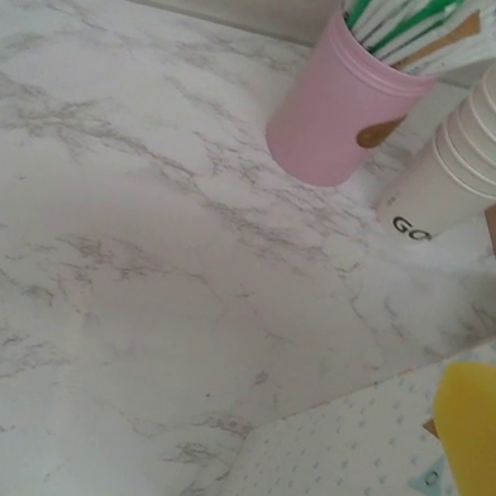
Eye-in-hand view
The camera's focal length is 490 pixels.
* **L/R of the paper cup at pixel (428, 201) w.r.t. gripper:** right
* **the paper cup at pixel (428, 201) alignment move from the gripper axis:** 21.6 centimeters to the right, then 12.1 centimeters down
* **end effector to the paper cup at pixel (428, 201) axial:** 33.8 centimeters
